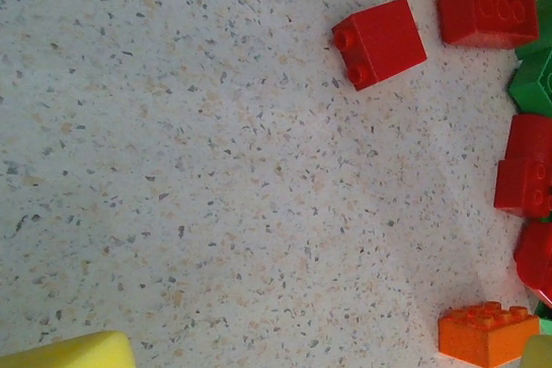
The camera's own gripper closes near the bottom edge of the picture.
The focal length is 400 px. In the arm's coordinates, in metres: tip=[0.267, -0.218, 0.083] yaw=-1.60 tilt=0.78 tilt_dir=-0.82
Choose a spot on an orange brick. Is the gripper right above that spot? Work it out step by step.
Orange brick: at (485, 336)
Going straight down, the gripper lands at: (218, 304)
Gap right in the image: about 0.125 m
Gap up in the image: about -0.024 m
Image right, in the arm's axes = (cos(yaw), sin(yaw)) = (cos(-1.60), sin(-1.60)) = (-0.029, -1.000)
Image up, in the arm's axes = (-sin(yaw), cos(yaw)) = (1.000, -0.029)
Move = gap right * image right + gap up * image up = 0.125 * (-0.029, -1.000) + (-0.024) * (1.000, -0.029) = (-0.028, -0.124) m
Goal = tip + move = (0.267, -0.218) + (-0.028, -0.124) = (0.239, -0.342) m
Distance to move = sqrt((-0.028)^2 + (-0.124)^2) = 0.127 m
Lined up (within 0.02 m)? 0.127 >= 0.02, so no
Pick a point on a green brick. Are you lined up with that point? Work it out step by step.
Green brick: at (539, 88)
Going straight down, the gripper lands at: (218, 304)
Gap right in the image: about 0.191 m
Gap up in the image: about 0.116 m
Image right, in the arm's axes = (cos(yaw), sin(yaw)) = (cos(-1.60), sin(-1.60)) = (-0.029, -1.000)
Image up, in the arm's axes = (-sin(yaw), cos(yaw)) = (1.000, -0.029)
Move = gap right * image right + gap up * image up = 0.191 * (-0.029, -1.000) + 0.116 * (1.000, -0.029) = (0.110, -0.194) m
Goal = tip + move = (0.267, -0.218) + (0.110, -0.194) = (0.377, -0.412) m
Distance to move = sqrt(0.110^2 + (-0.194)^2) = 0.223 m
Lined up (within 0.02 m)? 0.223 >= 0.02, so no
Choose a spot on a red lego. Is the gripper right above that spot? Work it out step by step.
Red lego: at (377, 40)
Going straight down, the gripper lands at: (218, 304)
Gap right in the image: about 0.066 m
Gap up in the image: about 0.115 m
Image right, in the arm's axes = (cos(yaw), sin(yaw)) = (cos(-1.60), sin(-1.60)) = (-0.029, -1.000)
Image up, in the arm's axes = (-sin(yaw), cos(yaw)) = (1.000, -0.029)
Move = gap right * image right + gap up * image up = 0.066 * (-0.029, -1.000) + 0.115 * (1.000, -0.029) = (0.113, -0.069) m
Goal = tip + move = (0.267, -0.218) + (0.113, -0.069) = (0.380, -0.287) m
Distance to move = sqrt(0.113^2 + (-0.069)^2) = 0.132 m
Lined up (within 0.02 m)? 0.132 >= 0.02, so no
